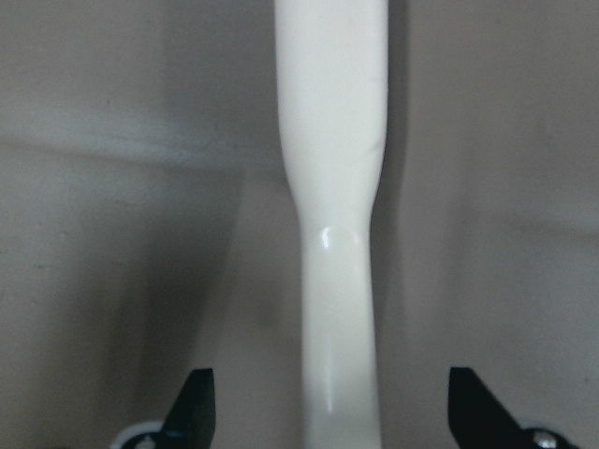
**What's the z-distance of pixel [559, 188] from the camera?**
Approximately 20.8 centimetres.

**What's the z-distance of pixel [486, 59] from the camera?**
Approximately 20.6 centimetres.

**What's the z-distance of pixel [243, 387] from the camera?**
Approximately 20.8 centimetres.

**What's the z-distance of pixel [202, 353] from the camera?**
Approximately 20.7 centimetres.

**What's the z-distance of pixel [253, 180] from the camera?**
Approximately 20.5 centimetres.

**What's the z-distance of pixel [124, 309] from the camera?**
Approximately 20.5 centimetres.

